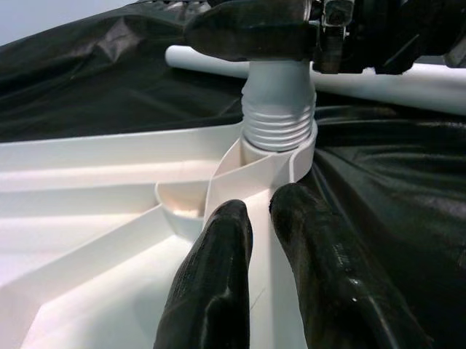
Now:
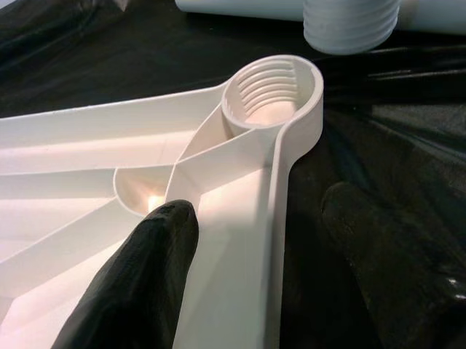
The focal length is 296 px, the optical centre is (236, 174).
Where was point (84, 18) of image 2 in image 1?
[76, 65]
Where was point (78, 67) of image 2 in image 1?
[73, 104]
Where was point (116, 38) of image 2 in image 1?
[108, 83]
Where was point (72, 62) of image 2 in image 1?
[66, 99]
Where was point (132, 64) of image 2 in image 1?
[126, 104]
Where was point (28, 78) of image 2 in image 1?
[20, 111]
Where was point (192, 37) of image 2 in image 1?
[177, 87]
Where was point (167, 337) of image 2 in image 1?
on the gripper
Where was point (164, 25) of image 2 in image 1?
[151, 76]
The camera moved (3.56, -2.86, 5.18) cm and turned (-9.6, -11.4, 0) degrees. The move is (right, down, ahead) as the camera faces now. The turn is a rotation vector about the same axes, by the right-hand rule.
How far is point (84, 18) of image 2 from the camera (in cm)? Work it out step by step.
In image 1: (76, 65)
Lens distortion: small
Without the rotation = (76, 65) rotated by (9.6, 11.4, 0) degrees = (137, 17)
Disparity in x = 137 − 84 = 53 px
Pixels from centre = 137 − 236 = -99 px
Depth = (focal length × move right − pixels from centre × move ahead) ÷ disparity = (296 × 3.56 − (-99) × 5.18) ÷ 53 = (1053.76 − (-512.82)) ÷ 53 = 1566.58 ÷ 53 = 29.6 cm
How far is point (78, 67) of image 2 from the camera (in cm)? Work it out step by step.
In image 1: (73, 104)
Lens distortion: small
Without the rotation = (73, 104) rotated by (9.6, 11.4, 0) degrees = (137, 57)
Disparity in x = 137 − 78 = 59 px
Pixels from centre = 137 − 236 = -99 px
Depth = (focal length × move right − pixels from centre × move ahead) ÷ disparity = (296 × 3.56 − (-99) × 5.18) ÷ 59 = (1053.76 − (-512.82)) ÷ 59 = 1566.58 ÷ 59 = 26.6 cm
